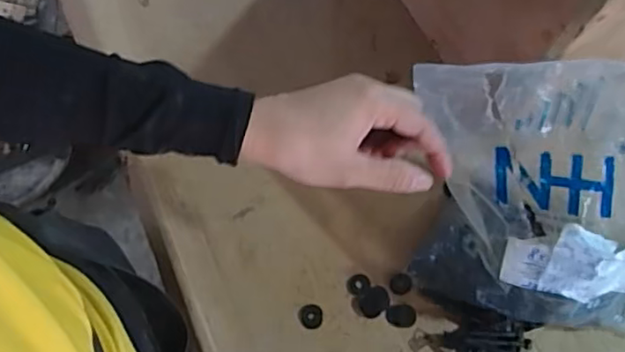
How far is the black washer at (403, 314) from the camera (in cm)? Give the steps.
Edge pixels: (385, 316), (417, 316)
True size ~ 2.8 cm
Apparent size = 417 - 385 = 32 px
Focal length ~ 620 px
Depth = focal length * true size / apparent size = 620 * 2.8 / 32 = 54.2 cm
